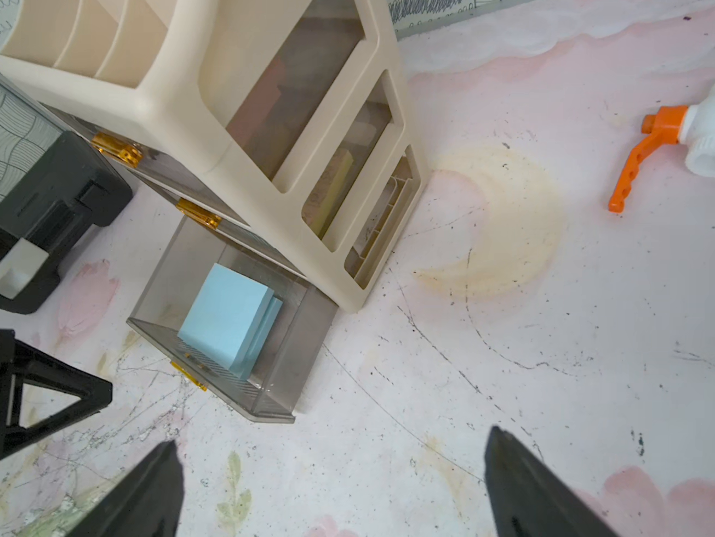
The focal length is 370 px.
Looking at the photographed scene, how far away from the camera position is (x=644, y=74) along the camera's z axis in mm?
347

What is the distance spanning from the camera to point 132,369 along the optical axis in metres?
0.415

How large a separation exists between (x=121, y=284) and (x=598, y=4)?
2.107 feet

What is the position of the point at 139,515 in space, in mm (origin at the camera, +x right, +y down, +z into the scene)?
(-45, 47, 75)

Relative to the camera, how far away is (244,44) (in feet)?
0.510

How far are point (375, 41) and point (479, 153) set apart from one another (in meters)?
0.182

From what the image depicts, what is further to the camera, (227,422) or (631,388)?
(227,422)

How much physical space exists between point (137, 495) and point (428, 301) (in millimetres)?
281

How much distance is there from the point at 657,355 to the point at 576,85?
0.241m

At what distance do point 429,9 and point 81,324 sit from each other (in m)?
0.608

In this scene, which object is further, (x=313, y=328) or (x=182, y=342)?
(x=182, y=342)

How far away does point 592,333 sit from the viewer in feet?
0.935

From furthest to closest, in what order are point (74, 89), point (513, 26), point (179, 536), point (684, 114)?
1. point (513, 26)
2. point (179, 536)
3. point (684, 114)
4. point (74, 89)

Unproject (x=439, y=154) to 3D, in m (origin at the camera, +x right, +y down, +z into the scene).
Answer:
(0.084, -0.112, 0.388)

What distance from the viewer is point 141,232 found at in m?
0.504

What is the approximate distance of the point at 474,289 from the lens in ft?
1.063

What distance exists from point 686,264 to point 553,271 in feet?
0.273

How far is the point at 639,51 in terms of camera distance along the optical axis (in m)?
0.358

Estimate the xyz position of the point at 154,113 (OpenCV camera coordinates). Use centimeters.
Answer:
(-7.3, -5.2, 12.4)

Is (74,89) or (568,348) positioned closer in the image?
(74,89)

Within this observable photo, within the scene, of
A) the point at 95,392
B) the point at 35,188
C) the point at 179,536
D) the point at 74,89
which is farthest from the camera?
the point at 35,188

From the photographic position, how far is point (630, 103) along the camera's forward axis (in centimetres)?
34.1

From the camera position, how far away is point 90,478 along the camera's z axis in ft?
1.242
